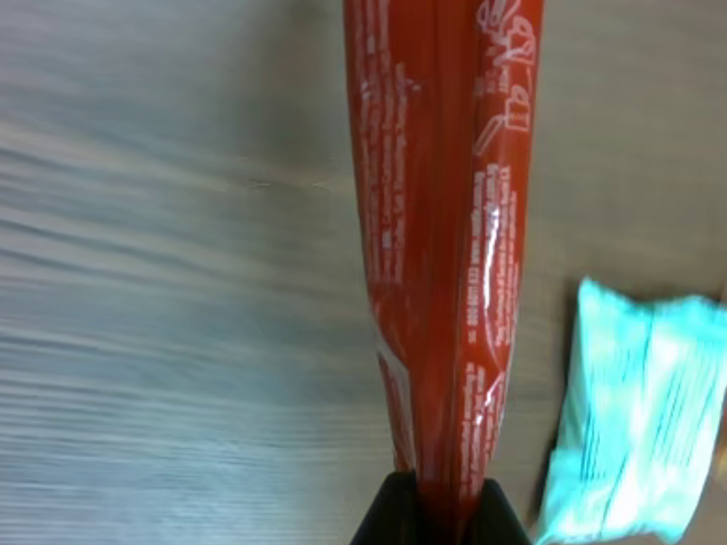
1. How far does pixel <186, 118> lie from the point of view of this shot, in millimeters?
about 202 mm
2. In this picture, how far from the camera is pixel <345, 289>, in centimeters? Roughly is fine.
about 23 cm
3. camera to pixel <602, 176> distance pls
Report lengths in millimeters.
about 225 mm
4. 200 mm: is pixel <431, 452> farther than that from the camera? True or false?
false
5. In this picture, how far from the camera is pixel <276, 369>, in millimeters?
about 234 mm
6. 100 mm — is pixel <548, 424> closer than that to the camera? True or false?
false
